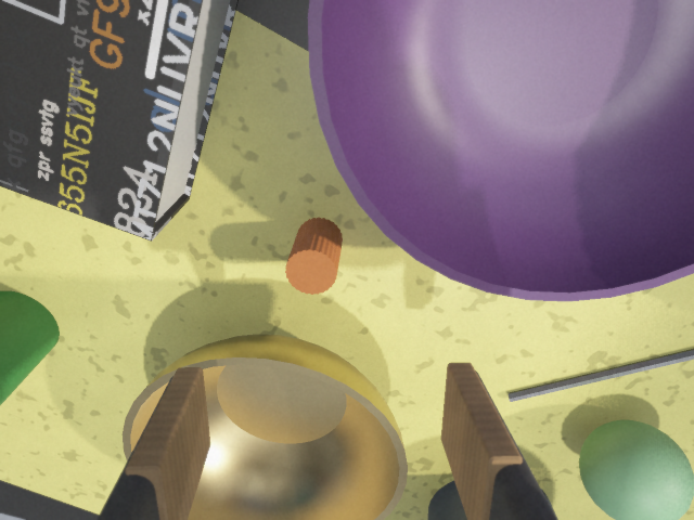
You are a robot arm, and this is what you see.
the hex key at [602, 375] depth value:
0.194 m
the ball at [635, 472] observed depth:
0.179 m
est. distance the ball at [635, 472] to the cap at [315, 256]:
0.143 m
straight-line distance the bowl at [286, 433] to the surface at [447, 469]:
0.079 m
